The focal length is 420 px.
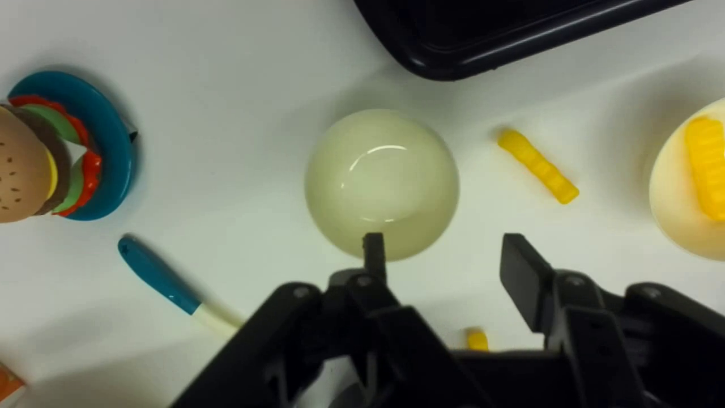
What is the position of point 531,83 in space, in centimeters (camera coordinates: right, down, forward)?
(9.3, -6.7, 23.0)

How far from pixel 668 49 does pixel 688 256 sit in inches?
4.71

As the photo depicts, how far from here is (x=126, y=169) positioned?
10.71 inches

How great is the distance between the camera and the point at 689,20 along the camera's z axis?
210mm

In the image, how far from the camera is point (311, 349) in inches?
4.57

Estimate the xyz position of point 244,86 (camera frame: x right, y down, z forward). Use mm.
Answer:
(-73, -73, 255)

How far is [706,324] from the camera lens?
4.05 inches

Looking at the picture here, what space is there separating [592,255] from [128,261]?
12.14 inches

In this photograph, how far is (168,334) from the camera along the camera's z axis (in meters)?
0.319

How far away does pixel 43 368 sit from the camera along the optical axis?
350 millimetres

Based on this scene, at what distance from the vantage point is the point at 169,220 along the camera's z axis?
0.952 feet

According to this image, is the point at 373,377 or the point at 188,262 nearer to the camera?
the point at 373,377

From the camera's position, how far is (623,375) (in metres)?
0.079

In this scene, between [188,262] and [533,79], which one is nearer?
[533,79]

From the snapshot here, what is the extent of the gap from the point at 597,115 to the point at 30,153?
315 mm

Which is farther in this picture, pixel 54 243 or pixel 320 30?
pixel 54 243

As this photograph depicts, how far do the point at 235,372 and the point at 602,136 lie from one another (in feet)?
0.748

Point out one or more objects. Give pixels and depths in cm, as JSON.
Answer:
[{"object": "blue-handled knife", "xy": [158, 274], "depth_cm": 29.3}, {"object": "toy burger", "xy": [25, 165], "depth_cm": 23.1}, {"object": "loose yellow stick", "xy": [538, 166], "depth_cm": 22.9}, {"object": "black tray", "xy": [481, 45], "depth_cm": 20.2}, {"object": "blue plate", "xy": [105, 192], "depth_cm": 27.9}, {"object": "white bowl", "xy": [382, 178], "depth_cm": 22.8}]
